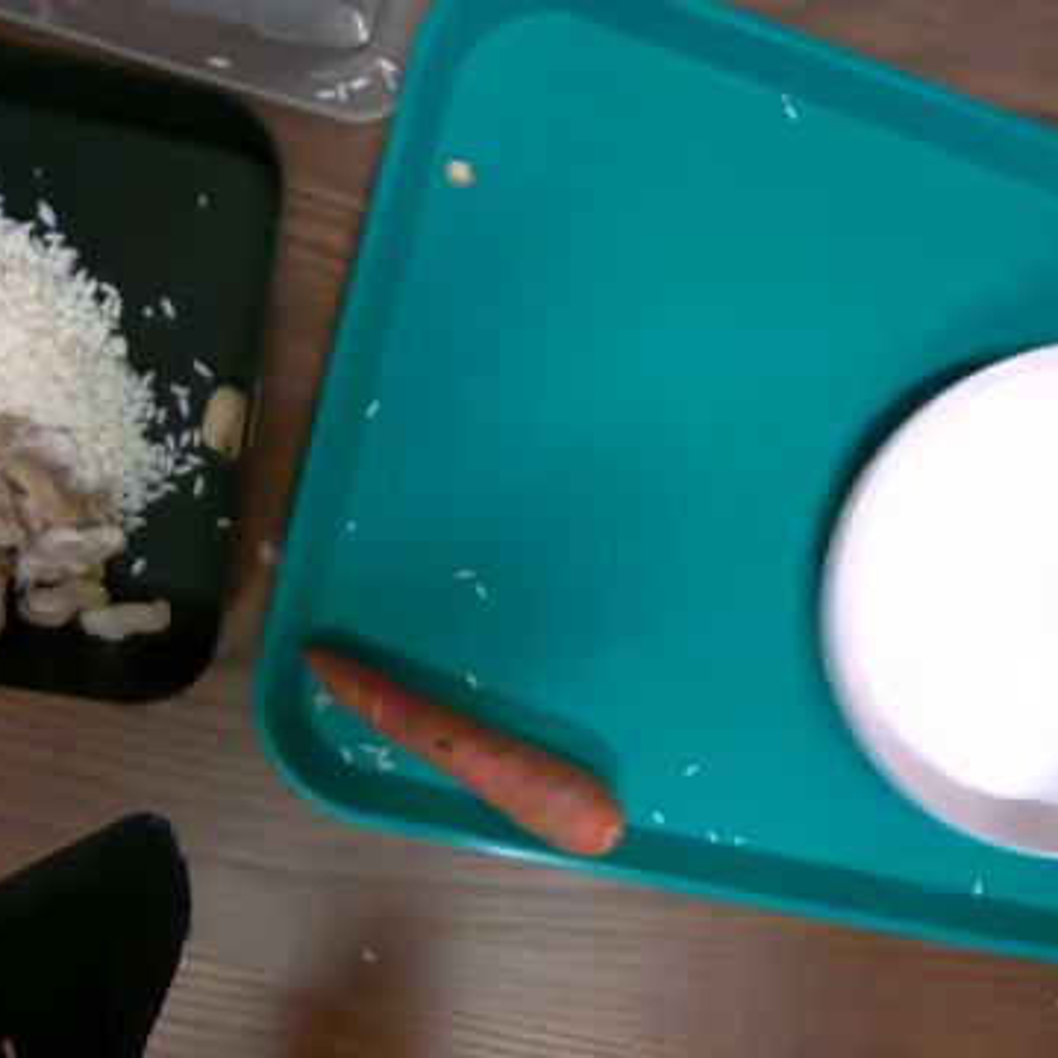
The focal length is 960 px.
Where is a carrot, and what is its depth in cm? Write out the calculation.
Position in the image: (462, 753)
Edges: (320, 683), (622, 834)
Size in pixels = √((622 - 320)² + (834 - 683)²) = 338 px
Actual size ≈ 11.7 cm
Distance = focal length · actual size / size in pixels = 960 · 11.7 / 338 = 33.2 cm
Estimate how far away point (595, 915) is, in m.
0.369
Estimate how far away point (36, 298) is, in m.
0.304
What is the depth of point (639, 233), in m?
0.334
